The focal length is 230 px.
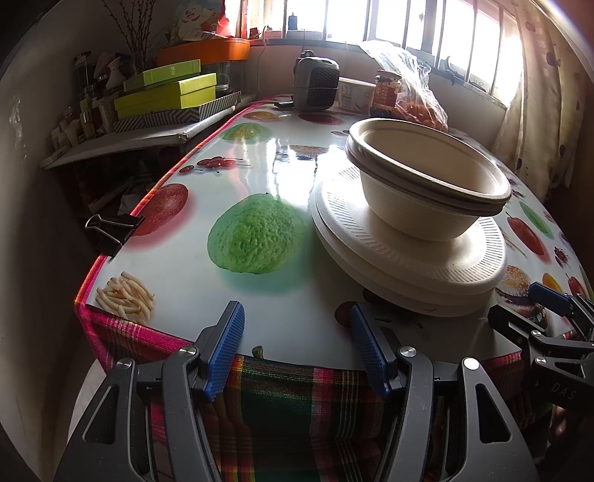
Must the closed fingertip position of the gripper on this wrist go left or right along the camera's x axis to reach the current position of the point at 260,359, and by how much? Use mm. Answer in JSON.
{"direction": "left", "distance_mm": 18}

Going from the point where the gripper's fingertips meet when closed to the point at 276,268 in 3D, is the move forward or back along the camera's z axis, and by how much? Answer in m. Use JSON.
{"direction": "forward", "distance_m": 0.019}

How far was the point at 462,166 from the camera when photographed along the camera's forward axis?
15.5 centimetres

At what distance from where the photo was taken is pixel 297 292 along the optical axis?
0.138m

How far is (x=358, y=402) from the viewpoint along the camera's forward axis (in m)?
0.097

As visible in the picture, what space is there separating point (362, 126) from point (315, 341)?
0.156m

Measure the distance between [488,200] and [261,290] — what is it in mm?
144

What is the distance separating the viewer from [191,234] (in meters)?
0.168

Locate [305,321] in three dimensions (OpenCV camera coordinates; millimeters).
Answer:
(6, 41, 124)

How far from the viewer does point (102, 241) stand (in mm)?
154

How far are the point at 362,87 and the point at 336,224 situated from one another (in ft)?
1.716

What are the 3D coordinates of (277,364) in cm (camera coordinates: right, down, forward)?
(-0.9, 6.0, 10.8)

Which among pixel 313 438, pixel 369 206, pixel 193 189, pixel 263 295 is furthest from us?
pixel 193 189

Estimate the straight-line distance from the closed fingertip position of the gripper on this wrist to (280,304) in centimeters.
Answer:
0.9

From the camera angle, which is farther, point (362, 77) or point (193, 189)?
point (362, 77)

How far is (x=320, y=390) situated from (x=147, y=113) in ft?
2.092

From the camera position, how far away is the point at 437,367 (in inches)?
2.47

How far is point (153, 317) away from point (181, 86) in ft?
1.583

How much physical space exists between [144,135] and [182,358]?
0.507 metres

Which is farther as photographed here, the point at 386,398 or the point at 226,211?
the point at 226,211

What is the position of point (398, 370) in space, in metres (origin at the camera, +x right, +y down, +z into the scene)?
(0.037, 0.043, 0.067)

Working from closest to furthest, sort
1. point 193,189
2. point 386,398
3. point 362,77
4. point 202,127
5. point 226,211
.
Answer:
point 386,398
point 226,211
point 193,189
point 202,127
point 362,77

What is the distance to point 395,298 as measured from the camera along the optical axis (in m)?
0.118

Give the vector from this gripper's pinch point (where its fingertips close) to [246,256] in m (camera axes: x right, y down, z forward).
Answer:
(-0.033, -0.029, 0.025)

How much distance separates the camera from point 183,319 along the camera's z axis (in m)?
0.119

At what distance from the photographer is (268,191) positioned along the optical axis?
210 mm
